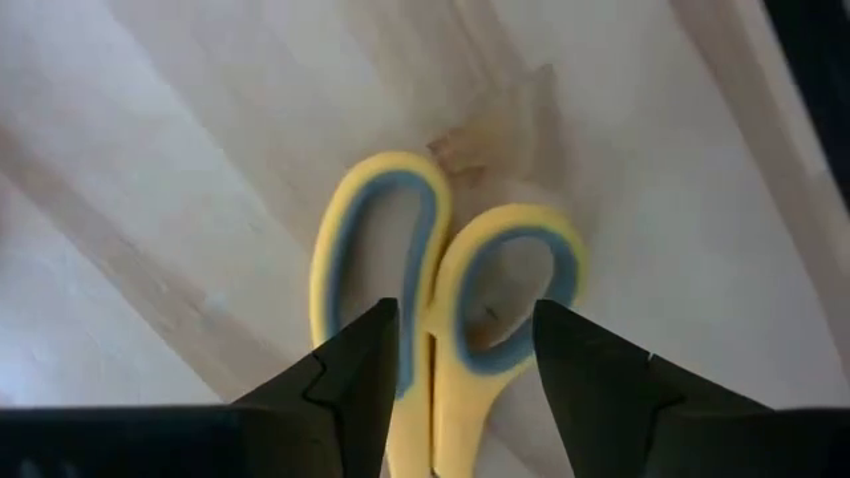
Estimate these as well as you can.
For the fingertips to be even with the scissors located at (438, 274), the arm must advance 0.025m.
